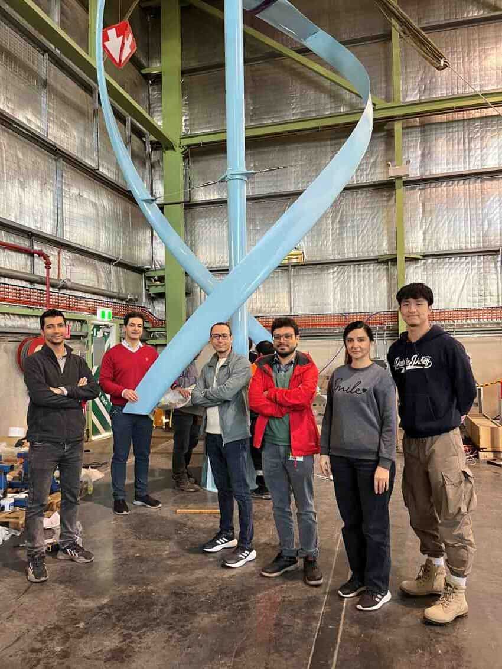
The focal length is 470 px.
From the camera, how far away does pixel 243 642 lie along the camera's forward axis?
202cm

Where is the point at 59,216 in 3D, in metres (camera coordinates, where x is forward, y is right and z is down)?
(6.83, -2.78, -1.72)

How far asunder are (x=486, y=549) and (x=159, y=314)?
742 cm

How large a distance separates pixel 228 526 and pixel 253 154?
24.8 ft

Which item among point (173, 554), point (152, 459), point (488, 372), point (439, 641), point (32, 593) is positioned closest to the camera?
point (439, 641)

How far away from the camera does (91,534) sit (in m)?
3.28

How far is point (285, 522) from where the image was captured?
2.61 meters

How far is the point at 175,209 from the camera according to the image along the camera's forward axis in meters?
8.85

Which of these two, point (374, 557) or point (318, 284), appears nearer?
point (374, 557)

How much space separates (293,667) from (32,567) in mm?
1579

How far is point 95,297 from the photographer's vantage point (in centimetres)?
767

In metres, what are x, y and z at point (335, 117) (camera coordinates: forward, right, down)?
(8.10, 1.45, -3.75)

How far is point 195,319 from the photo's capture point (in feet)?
11.7

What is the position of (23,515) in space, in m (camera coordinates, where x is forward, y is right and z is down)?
(3.28, -1.59, 1.26)

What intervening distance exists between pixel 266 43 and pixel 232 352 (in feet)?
24.1

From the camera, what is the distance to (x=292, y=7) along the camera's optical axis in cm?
437

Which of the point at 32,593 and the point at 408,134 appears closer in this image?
the point at 32,593

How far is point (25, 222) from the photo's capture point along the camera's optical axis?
6.14m

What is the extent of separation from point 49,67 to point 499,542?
7.69m

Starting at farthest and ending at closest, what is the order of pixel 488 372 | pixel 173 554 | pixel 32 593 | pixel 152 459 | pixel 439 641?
pixel 488 372, pixel 152 459, pixel 173 554, pixel 32 593, pixel 439 641

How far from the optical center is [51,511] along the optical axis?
11.5 ft

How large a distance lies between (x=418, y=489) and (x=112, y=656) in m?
1.54

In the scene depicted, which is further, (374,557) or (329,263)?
(329,263)
